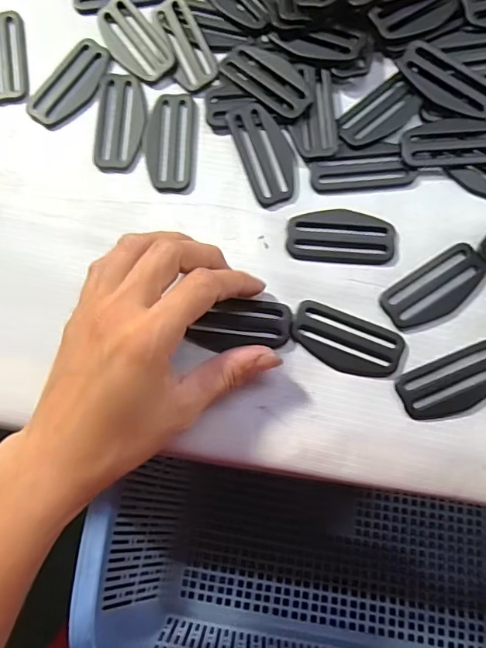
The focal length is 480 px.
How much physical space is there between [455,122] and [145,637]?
1.314 ft

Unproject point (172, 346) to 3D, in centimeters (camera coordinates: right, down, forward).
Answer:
(-3.1, 1.0, 20.9)

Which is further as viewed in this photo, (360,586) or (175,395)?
(360,586)

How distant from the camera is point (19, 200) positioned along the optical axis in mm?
272

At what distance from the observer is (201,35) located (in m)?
0.281

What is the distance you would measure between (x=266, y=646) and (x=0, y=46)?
45.4 cm

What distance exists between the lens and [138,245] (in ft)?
0.738

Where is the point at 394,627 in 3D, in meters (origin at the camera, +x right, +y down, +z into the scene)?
(0.122, 0.244, 0.388)

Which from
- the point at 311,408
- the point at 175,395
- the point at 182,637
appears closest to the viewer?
the point at 175,395

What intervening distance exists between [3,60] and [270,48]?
0.536 ft

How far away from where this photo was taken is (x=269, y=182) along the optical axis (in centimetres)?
26.7

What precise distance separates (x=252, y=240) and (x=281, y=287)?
31 millimetres

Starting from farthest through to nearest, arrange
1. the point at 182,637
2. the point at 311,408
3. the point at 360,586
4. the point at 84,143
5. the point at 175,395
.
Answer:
the point at 360,586 → the point at 182,637 → the point at 84,143 → the point at 311,408 → the point at 175,395

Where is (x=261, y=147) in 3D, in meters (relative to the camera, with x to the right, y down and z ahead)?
(0.011, -0.100, 0.269)

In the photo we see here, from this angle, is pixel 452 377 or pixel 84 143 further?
pixel 84 143

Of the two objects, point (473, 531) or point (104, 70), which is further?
point (473, 531)

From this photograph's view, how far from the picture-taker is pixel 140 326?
0.670 feet

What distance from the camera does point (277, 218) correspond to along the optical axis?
267 mm

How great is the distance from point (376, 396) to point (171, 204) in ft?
0.507

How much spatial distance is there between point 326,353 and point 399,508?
241 millimetres

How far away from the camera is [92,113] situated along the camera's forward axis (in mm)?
280

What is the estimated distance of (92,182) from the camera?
27.5 cm

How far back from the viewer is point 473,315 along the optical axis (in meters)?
0.255
